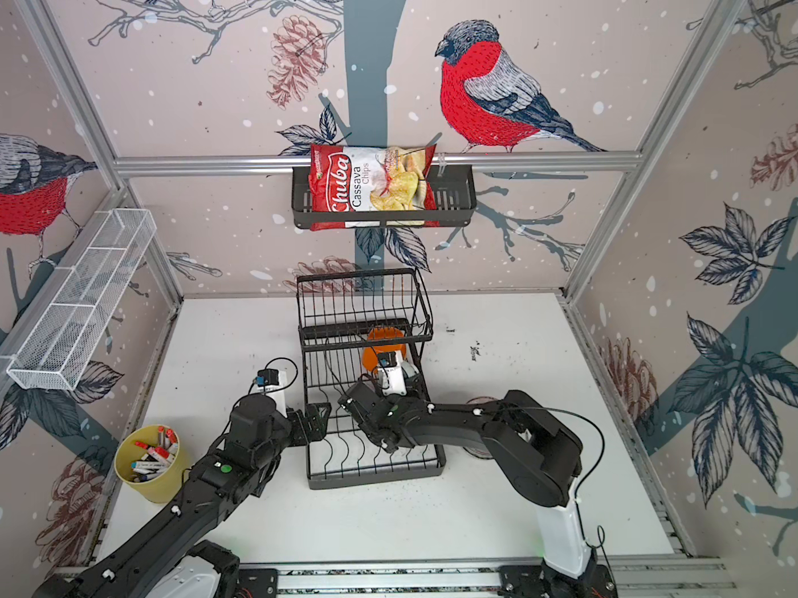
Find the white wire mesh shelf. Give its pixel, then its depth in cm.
(114, 247), 90.2 cm
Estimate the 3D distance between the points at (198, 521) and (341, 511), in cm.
39.3
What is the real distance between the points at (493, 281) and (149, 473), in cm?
103.1
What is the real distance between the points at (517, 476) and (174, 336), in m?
0.960
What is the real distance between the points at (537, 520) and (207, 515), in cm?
46.1
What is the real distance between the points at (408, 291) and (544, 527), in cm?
52.1
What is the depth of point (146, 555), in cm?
46.8
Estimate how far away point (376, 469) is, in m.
0.872
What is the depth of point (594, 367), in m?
1.100
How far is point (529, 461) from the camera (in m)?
0.513
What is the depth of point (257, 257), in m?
1.176
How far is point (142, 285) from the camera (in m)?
1.094
